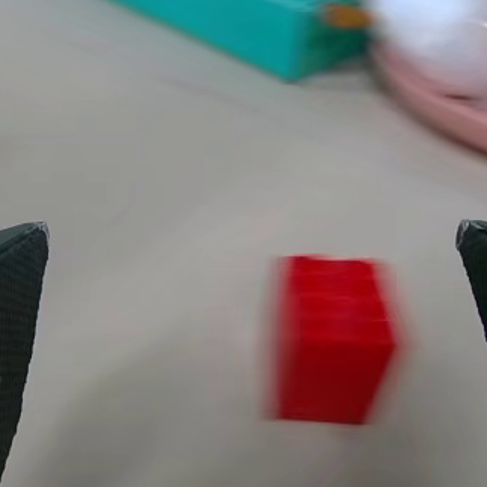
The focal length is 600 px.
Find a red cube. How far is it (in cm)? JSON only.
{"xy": [332, 336], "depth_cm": 13.6}
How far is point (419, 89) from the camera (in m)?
0.298
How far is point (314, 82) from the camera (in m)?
0.335
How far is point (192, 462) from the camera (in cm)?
14.2
